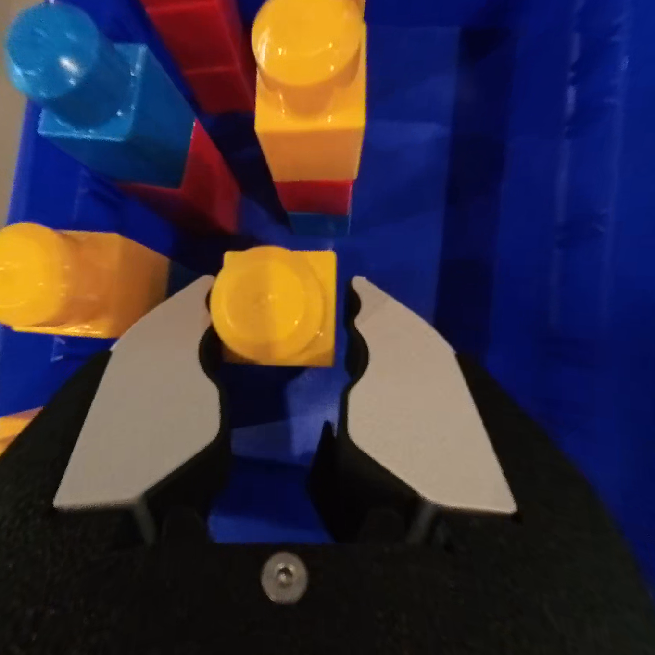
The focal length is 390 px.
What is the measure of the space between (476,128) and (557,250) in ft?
0.310

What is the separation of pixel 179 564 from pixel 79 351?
0.136 meters

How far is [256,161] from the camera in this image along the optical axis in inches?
8.71

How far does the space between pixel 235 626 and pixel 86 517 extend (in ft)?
0.095

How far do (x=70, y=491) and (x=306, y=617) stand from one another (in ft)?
0.136

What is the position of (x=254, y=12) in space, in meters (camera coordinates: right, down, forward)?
(-0.043, -0.184, 0.213)

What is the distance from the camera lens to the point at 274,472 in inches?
8.41

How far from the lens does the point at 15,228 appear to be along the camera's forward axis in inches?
3.41

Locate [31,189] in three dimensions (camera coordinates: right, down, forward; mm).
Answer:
(-105, -49, 122)

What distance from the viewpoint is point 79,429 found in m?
0.069

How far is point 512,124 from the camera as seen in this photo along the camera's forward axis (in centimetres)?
21.6

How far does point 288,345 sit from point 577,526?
0.053 meters

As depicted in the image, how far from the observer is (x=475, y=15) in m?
0.215

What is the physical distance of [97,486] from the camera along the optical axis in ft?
0.200

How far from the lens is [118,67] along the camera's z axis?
9.9cm

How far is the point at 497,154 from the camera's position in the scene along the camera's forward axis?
221mm

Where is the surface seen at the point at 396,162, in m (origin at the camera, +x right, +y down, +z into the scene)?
(0.037, -0.094, 0.222)
